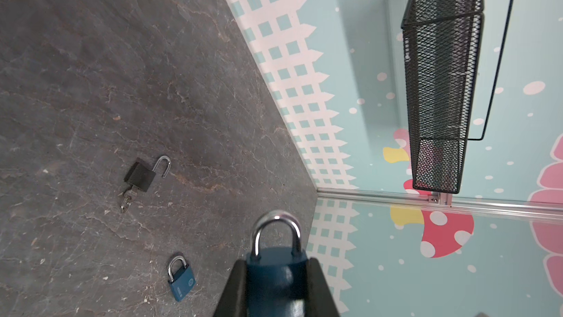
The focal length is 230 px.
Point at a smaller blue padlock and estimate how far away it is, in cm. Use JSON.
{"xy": [182, 281], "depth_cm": 36.4}
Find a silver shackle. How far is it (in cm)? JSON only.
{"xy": [278, 217], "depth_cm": 8.9}
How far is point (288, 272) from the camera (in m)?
0.083
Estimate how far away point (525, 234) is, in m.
0.643
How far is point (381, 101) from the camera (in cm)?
59.8
